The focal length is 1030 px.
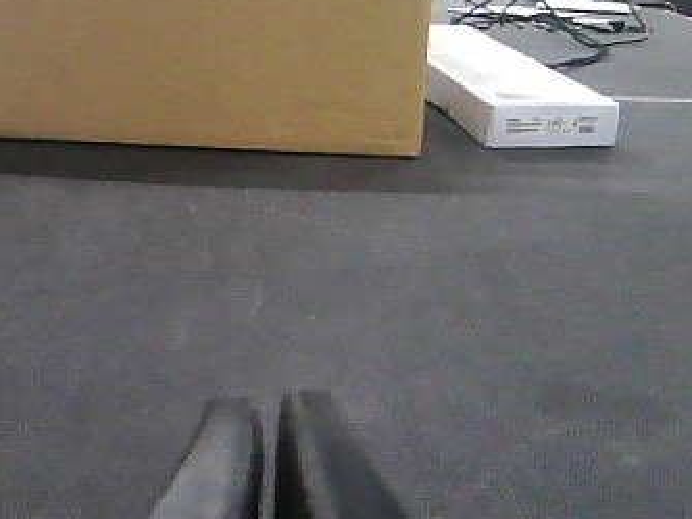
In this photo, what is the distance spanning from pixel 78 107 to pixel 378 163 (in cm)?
29.2

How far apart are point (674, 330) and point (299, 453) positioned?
0.516 metres

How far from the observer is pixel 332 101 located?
3.182 feet

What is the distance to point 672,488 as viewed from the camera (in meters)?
0.436

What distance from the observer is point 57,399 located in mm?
513

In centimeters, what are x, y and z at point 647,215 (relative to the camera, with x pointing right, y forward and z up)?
(24.5, 86.2, 3.6)

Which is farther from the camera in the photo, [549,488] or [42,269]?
[42,269]

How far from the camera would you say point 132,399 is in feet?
1.701

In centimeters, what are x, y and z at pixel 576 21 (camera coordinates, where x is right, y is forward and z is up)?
(43.8, 198.5, 45.4)

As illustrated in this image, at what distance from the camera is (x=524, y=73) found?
1194 millimetres

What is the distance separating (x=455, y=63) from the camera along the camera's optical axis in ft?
4.053

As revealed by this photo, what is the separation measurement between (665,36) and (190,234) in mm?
1385

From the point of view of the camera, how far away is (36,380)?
1.742 ft

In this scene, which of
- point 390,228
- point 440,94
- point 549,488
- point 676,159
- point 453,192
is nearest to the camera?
point 549,488

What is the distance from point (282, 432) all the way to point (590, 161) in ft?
3.129

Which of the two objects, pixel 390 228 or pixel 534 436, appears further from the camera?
pixel 390 228

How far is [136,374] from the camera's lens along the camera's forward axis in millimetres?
544

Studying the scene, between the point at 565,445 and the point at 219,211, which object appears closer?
the point at 565,445

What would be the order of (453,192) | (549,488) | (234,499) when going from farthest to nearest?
(453,192), (549,488), (234,499)

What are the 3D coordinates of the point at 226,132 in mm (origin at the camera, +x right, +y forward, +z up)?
(-114, 980, 122)

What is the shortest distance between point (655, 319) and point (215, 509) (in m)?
0.529

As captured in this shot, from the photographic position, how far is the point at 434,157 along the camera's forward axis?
3.311 feet

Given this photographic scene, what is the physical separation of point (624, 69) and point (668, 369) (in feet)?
3.571
